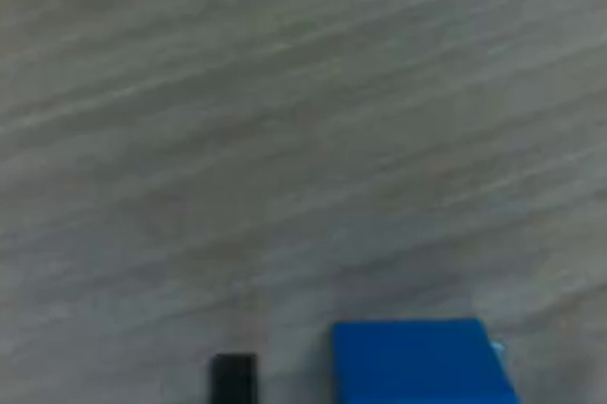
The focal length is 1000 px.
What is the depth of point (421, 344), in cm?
16.3
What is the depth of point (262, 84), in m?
0.165
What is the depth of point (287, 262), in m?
0.170
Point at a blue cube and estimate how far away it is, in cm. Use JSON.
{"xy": [418, 383], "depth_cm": 15.1}
